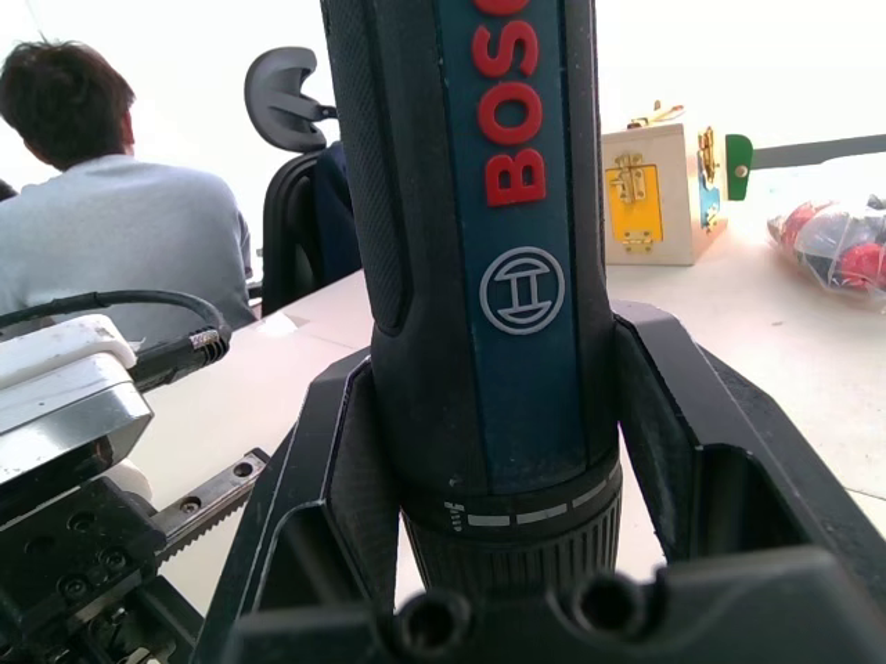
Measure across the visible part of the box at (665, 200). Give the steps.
True size ≈ 12.8 cm
Endpoints: (663, 125), (667, 265)
Size in pixels = √((667 - 663)² + (265 - 125)²) = 140 px
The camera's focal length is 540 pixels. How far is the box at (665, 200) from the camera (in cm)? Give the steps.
Distance = focal length × true size / size in pixels = 540 × 12.8 / 140 = 49.4 cm
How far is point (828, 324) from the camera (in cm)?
37.5
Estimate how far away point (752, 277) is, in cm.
46.3
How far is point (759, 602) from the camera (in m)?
0.044
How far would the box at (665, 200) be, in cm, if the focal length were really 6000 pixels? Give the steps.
Distance = focal length × true size / size in pixels = 6000 × 12.8 / 140 = 548.6 cm
